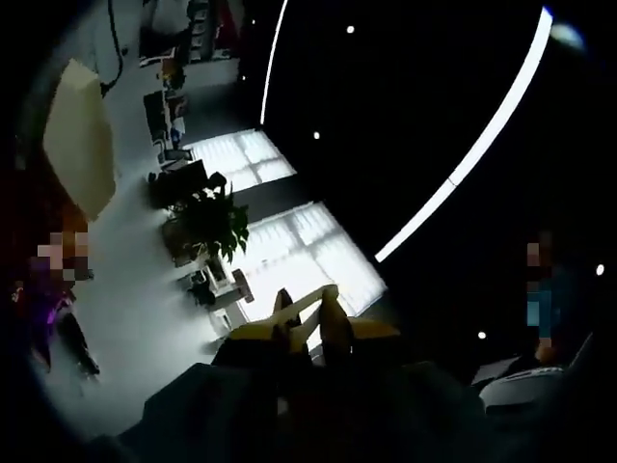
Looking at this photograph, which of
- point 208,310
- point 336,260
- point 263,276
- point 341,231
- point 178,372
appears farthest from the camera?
point 341,231

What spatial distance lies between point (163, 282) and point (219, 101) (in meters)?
5.16

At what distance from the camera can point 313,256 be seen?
2663 mm

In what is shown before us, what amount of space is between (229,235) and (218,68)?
15.406 ft

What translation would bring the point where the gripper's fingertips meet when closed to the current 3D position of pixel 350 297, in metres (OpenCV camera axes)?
(0.465, 0.824, 2.340)

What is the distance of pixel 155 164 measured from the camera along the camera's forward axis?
74.3cm

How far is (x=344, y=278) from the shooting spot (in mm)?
2595

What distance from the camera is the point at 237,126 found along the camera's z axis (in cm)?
384.0

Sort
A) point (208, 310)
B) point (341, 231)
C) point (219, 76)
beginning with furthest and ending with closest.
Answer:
point (219, 76) → point (341, 231) → point (208, 310)

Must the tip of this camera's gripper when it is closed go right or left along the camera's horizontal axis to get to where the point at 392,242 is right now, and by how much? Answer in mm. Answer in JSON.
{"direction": "right", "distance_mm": 847}

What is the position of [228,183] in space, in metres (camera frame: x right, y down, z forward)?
(-1.357, -0.721, 2.967)

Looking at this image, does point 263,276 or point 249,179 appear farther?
point 249,179

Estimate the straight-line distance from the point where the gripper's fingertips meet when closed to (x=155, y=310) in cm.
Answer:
34.0

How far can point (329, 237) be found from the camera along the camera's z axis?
2.88 m

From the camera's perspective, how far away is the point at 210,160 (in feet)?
10.24

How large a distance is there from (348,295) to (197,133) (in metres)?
4.21

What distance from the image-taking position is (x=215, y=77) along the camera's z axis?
3263 millimetres

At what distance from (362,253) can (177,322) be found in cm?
273.8

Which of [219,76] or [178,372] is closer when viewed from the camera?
[178,372]

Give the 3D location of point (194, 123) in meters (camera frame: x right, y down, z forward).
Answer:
(-2.741, -2.401, 3.573)

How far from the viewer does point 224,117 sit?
12.955 ft

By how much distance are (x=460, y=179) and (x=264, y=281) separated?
2266 mm

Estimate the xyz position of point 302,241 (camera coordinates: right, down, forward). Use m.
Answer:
(-0.163, 0.168, 2.732)

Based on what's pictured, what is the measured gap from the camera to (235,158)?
3.29m

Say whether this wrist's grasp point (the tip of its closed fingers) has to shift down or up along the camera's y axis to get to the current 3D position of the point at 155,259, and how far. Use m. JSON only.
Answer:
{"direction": "down", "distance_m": 0.027}

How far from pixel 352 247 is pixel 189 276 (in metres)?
2.50
